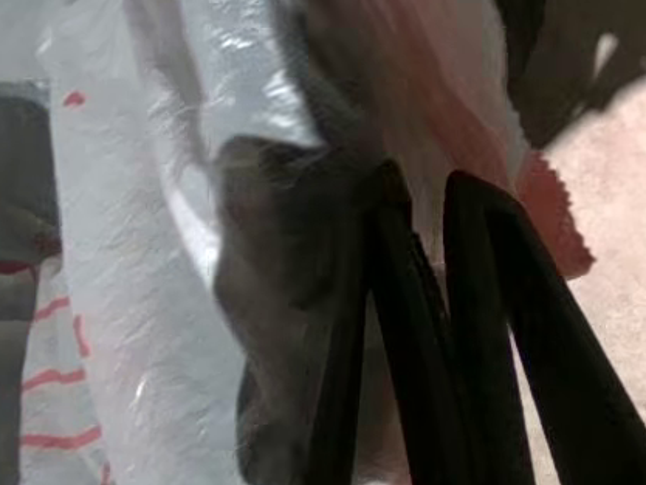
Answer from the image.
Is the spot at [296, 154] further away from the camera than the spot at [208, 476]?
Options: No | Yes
No
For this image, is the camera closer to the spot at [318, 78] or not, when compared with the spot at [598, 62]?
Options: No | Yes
Yes
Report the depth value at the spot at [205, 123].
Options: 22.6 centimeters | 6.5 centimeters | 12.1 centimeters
12.1 centimeters
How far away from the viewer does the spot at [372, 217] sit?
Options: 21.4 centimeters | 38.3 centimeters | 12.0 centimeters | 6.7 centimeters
12.0 centimeters
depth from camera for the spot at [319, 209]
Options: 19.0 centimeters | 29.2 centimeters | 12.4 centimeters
12.4 centimeters
